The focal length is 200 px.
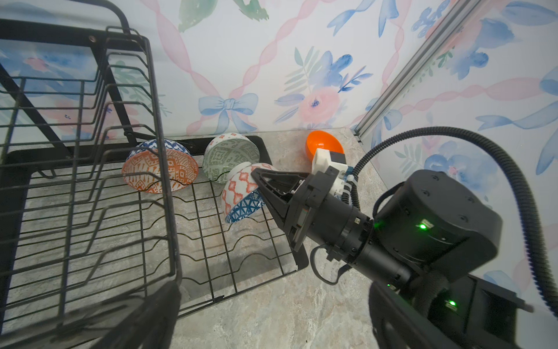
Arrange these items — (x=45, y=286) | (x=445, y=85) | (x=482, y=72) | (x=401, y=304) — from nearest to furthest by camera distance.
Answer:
1. (x=401, y=304)
2. (x=45, y=286)
3. (x=482, y=72)
4. (x=445, y=85)

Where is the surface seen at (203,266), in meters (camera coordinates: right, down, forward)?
(-0.122, 0.138, 0.332)

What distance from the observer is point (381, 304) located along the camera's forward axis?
0.271 feet

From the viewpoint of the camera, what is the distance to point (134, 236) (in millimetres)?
323

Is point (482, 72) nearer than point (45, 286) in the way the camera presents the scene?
No

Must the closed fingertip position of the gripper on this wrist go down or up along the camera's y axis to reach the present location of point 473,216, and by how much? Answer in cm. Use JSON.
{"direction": "up", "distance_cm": 2.6}

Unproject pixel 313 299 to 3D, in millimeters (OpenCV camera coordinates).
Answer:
(76, 219, 381)

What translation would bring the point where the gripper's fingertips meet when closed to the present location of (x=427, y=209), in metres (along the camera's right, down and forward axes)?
(0.111, -0.031, 0.046)

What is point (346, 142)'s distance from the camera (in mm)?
666

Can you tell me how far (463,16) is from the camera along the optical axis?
0.455m

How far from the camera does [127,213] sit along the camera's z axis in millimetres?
335

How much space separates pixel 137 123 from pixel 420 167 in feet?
2.517

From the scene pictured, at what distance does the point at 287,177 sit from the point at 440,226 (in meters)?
0.163

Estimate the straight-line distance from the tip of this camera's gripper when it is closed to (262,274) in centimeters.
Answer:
29.4

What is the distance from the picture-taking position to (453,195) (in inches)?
5.96

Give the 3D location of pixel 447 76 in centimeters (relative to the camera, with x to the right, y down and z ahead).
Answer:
(45.3, -25.4, 51.1)

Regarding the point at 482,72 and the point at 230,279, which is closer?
the point at 230,279

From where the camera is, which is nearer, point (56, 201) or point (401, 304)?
point (401, 304)

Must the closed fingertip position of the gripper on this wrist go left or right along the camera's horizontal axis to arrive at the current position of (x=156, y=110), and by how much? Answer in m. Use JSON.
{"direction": "left", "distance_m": 0.110}

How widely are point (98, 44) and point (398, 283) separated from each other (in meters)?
0.398

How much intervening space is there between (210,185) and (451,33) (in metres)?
0.676

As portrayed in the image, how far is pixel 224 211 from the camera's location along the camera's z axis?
279 millimetres

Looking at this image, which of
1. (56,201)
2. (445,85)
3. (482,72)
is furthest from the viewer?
(445,85)

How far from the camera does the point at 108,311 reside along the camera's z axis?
105 mm

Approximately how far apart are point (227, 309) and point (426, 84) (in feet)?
2.375

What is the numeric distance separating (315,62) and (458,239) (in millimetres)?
443

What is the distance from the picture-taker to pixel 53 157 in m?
0.314
